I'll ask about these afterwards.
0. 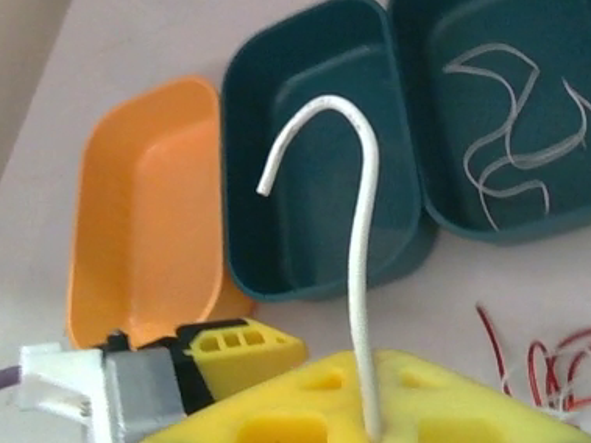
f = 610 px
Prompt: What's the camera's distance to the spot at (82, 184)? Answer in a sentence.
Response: From the lens, the spot at (82, 184) is about 59.5 cm away.

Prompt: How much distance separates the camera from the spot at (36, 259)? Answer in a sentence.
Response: The spot at (36, 259) sits 69.9 cm from the camera.

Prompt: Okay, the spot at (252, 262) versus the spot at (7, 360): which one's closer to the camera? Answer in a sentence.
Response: Between the spot at (252, 262) and the spot at (7, 360), the lens is nearest to the spot at (252, 262).

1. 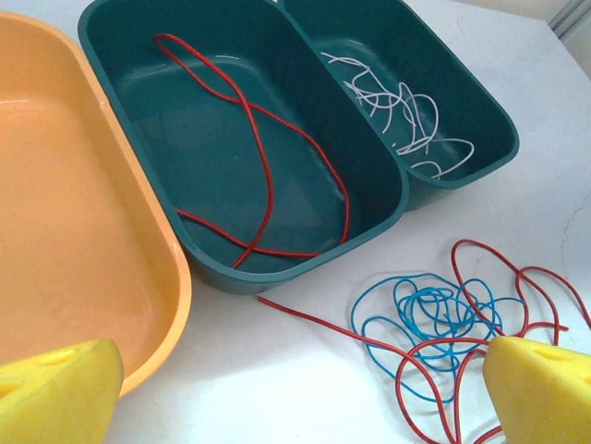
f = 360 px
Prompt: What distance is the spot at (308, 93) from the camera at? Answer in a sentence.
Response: Along the camera's viewing axis, the spot at (308, 93) is 31.0 cm out.

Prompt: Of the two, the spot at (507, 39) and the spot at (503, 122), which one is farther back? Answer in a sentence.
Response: When the spot at (507, 39) and the spot at (503, 122) are compared by camera distance, the farther is the spot at (507, 39).

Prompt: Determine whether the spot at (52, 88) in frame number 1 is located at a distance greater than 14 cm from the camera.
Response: yes

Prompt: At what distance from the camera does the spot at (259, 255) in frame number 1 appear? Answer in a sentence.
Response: The distance from the camera to the spot at (259, 255) in frame number 1 is 26.5 cm.

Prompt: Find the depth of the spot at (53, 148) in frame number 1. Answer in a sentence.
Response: The scene depth at the spot at (53, 148) in frame number 1 is 25.4 cm.

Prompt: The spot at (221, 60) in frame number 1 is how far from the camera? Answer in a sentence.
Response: The z-distance from the camera to the spot at (221, 60) in frame number 1 is 33.9 cm.

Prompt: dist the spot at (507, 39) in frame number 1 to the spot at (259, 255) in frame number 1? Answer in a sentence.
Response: The direct distance between the spot at (507, 39) in frame number 1 and the spot at (259, 255) in frame number 1 works out to 57.7 cm.

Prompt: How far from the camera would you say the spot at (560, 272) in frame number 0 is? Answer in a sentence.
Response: Seen from the camera, the spot at (560, 272) in frame number 0 lies at a depth of 40.7 cm.

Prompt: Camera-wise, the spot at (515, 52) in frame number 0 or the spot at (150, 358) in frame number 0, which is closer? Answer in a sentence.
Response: The spot at (515, 52) in frame number 0 and the spot at (150, 358) in frame number 0 differ in depth, and the closer of them is the spot at (150, 358) in frame number 0.

